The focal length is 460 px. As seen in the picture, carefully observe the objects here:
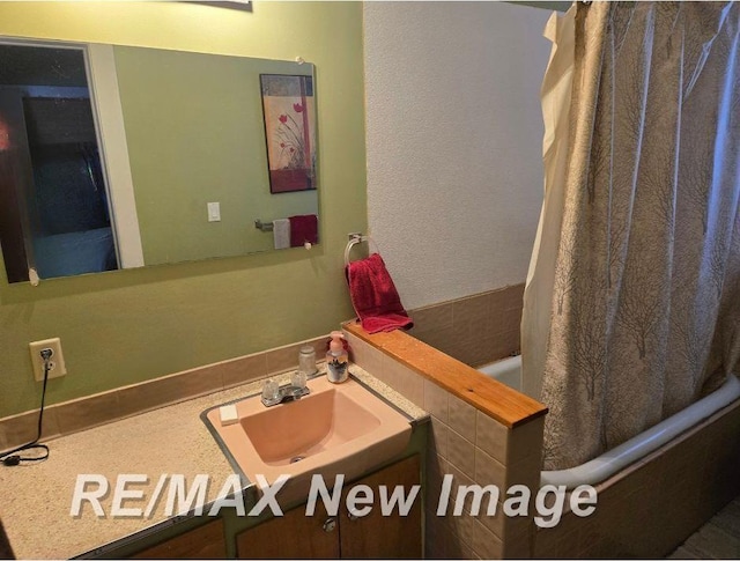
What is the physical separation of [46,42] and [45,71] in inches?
2.6

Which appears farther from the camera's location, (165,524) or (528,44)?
(528,44)

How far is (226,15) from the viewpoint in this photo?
1.26 meters

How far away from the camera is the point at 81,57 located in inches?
43.5

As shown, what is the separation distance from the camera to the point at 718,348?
1928 mm

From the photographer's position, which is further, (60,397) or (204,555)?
(60,397)

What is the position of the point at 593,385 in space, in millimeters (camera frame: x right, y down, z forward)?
(696, 327, 1433)

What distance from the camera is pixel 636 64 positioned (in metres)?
1.31

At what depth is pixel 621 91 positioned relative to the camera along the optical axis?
130 cm

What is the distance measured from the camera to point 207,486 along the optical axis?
103 cm

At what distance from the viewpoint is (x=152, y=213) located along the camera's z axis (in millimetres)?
1251

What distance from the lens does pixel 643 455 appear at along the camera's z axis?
1.49m

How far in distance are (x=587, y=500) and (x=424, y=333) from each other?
770 mm

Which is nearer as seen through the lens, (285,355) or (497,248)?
(285,355)

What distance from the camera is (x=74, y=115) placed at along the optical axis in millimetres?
1112

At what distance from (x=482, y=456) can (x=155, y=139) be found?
119 cm

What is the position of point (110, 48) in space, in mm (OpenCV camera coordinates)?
(-642, -575, 1139)

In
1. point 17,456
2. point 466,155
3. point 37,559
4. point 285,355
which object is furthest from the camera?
point 466,155

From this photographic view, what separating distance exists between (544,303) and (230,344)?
3.22ft

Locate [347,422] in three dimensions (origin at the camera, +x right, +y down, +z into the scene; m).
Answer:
(-0.07, 0.43, 1.40)

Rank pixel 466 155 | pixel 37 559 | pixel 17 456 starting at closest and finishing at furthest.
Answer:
1. pixel 37 559
2. pixel 17 456
3. pixel 466 155

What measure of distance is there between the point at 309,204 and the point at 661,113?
1.12m

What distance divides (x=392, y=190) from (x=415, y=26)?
1.84 ft
